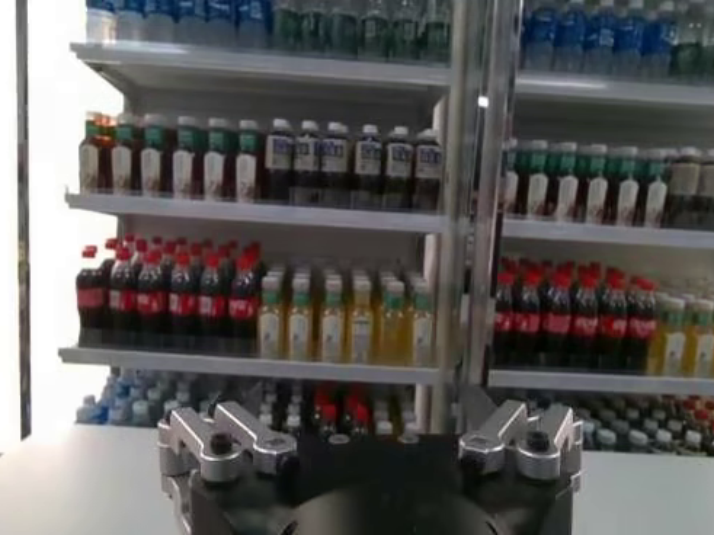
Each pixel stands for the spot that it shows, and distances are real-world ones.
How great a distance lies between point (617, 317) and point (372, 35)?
0.887 m

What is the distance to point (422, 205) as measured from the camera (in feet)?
3.823

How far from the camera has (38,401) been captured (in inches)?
65.69

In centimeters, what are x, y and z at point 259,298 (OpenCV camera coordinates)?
(-23.2, 7.4, 113.2)

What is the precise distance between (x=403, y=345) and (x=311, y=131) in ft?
1.804

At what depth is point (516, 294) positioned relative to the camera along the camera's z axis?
1171mm

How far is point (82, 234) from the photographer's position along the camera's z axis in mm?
1618

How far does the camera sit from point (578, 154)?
1189 mm

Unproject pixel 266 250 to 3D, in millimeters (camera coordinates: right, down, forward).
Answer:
(-274, -50, 1444)

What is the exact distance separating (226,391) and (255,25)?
926 millimetres

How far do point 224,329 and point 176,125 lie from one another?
1.605 feet

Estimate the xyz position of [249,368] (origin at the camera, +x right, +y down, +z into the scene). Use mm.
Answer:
(-249, 233, 1094)

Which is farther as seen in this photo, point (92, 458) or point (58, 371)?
point (58, 371)

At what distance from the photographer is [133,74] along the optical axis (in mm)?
1209

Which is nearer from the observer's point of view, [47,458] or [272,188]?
[47,458]

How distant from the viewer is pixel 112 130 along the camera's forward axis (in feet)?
3.585

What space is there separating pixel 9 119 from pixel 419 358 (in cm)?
164.1

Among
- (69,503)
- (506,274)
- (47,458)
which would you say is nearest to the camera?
(69,503)

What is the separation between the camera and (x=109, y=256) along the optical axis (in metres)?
1.164

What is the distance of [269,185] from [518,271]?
651 millimetres

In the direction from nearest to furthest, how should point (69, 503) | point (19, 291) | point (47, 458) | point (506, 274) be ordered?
point (69, 503) → point (47, 458) → point (19, 291) → point (506, 274)

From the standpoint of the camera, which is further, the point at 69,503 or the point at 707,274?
the point at 707,274

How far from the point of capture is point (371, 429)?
1.175 metres
